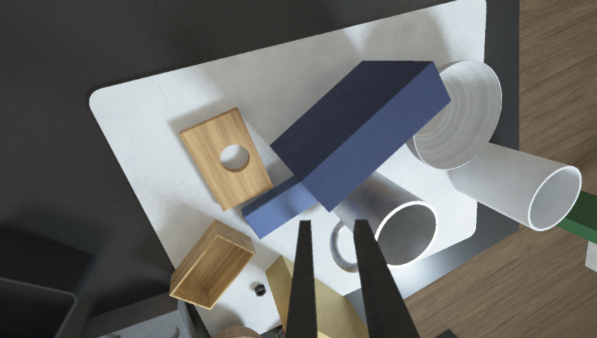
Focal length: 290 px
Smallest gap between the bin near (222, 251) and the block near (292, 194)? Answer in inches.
0.4

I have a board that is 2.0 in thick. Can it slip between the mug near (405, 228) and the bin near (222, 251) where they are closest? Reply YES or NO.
YES

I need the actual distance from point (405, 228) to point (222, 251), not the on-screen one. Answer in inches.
8.1

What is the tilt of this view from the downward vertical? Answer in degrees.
28

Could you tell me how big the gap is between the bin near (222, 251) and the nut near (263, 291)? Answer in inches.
1.9

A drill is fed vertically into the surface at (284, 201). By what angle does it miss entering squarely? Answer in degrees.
0

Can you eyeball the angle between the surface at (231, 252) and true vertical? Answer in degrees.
90

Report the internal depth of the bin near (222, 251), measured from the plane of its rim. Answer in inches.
1.2

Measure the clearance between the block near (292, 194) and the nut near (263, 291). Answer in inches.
3.1

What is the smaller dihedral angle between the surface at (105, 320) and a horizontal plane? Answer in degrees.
90

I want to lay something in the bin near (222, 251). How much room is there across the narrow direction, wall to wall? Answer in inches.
1.8

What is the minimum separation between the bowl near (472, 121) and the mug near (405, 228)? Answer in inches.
1.5

